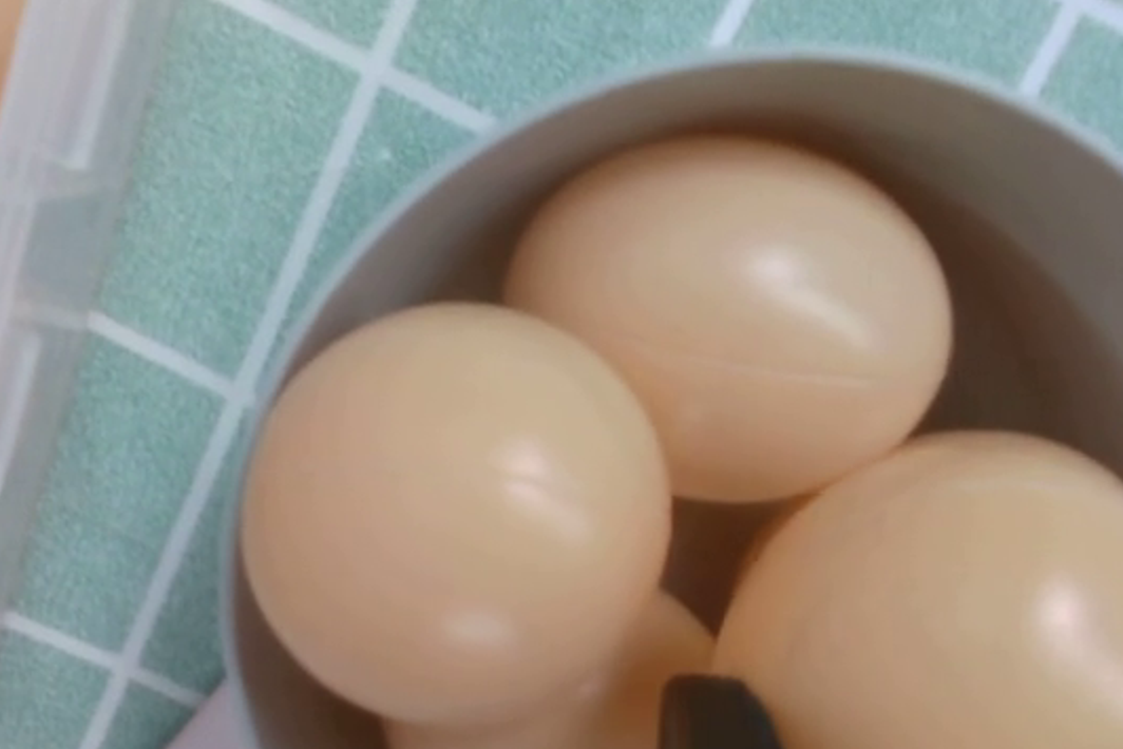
Query: Does the small round grey matt bowl or the egg near (457, 498) sit farther from the camera?
Result: the small round grey matt bowl
Query: Can you estimate how wide the egg near (457, 498) actually is? (Unit: centimetres)
Result: 4.3 centimeters
